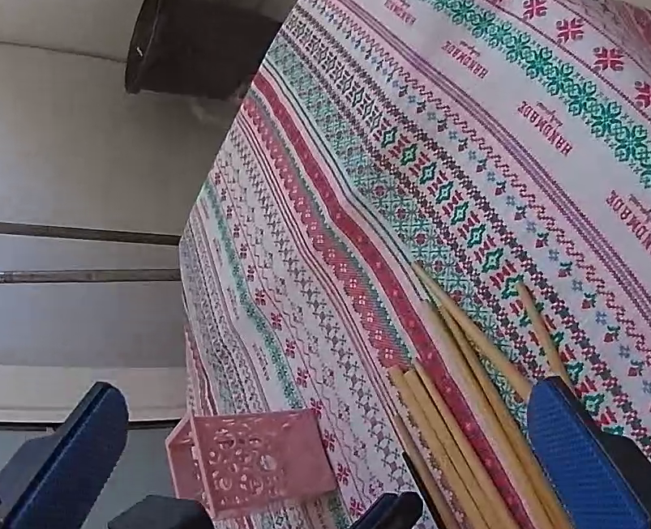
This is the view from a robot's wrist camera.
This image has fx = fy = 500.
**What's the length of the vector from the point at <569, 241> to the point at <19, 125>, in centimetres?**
Approximately 104.6cm.

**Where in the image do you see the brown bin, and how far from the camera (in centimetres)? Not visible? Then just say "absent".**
<192, 45>, 87.4cm

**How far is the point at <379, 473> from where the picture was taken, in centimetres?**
Approximately 31.0cm.

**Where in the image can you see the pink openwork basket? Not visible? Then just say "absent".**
<249, 462>

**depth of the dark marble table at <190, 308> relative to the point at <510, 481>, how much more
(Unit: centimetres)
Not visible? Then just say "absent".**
absent

